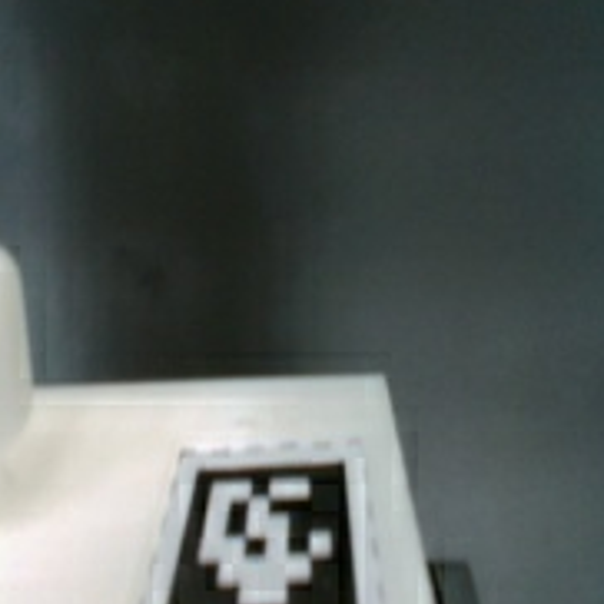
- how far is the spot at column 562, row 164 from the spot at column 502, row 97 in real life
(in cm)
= 2.0
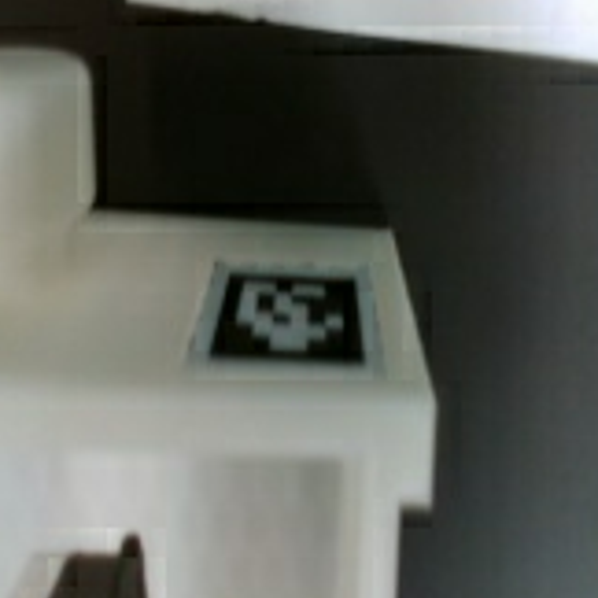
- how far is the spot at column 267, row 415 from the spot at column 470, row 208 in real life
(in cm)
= 5.6
